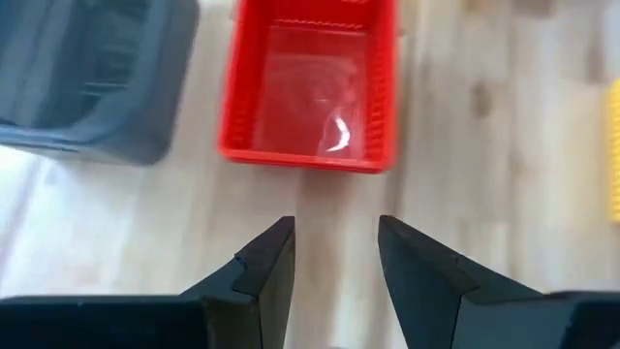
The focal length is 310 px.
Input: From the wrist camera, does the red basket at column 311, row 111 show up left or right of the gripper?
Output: left
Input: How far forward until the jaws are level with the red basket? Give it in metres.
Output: 0.182 m
